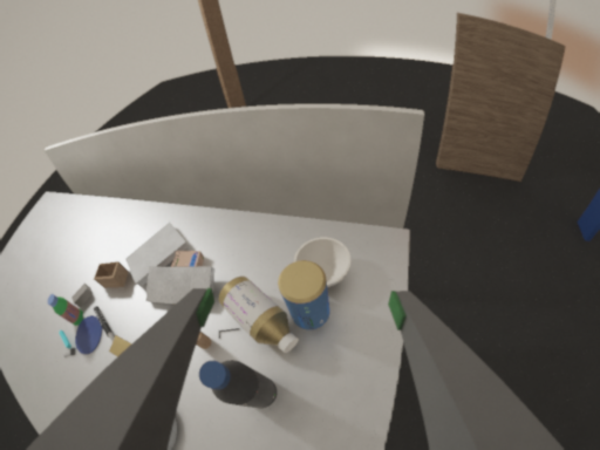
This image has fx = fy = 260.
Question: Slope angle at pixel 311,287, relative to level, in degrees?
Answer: approximately 1°

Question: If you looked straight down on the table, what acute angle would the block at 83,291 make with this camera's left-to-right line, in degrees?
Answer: approximately 52°

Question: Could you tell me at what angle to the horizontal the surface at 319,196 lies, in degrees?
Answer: approximately 90°

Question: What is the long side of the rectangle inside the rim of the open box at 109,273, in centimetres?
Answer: approximately 6.7 cm

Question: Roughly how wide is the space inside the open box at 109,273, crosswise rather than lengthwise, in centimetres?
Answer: approximately 3.8 cm

